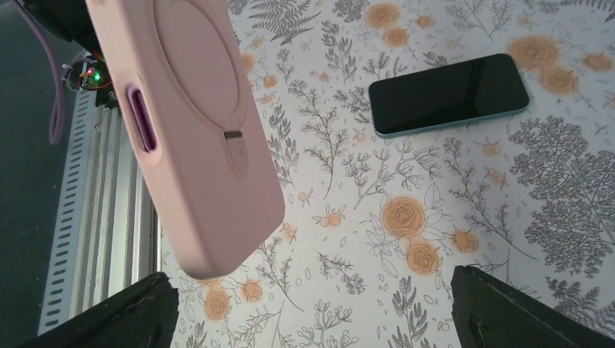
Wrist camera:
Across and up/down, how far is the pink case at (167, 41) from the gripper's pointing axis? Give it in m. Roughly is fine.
0.05 m left and 0.07 m up.

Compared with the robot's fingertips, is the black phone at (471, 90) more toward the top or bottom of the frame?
Top.

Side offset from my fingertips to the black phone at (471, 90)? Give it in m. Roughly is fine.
0.15 m right.

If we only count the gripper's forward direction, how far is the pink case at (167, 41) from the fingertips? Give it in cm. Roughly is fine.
About 3 cm.

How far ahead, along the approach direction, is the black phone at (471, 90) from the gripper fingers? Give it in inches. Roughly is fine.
About 10 in.

